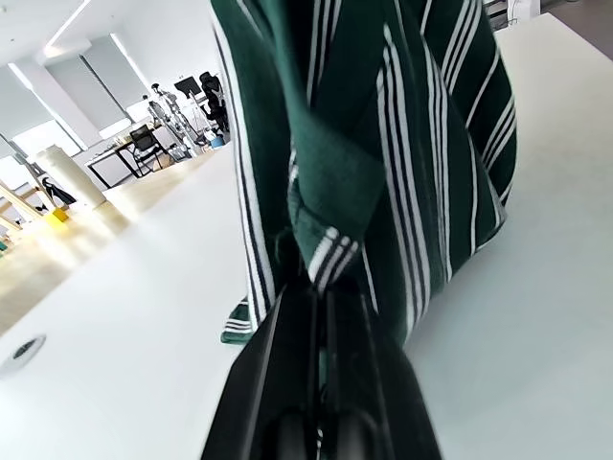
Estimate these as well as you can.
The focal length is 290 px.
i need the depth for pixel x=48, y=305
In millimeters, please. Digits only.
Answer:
386
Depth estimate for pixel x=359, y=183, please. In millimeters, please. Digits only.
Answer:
75
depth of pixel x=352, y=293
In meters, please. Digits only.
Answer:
0.076
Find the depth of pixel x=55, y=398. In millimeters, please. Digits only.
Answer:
229
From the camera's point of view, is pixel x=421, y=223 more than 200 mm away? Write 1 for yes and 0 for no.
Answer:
0
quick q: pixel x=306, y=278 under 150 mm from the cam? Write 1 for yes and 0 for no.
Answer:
1
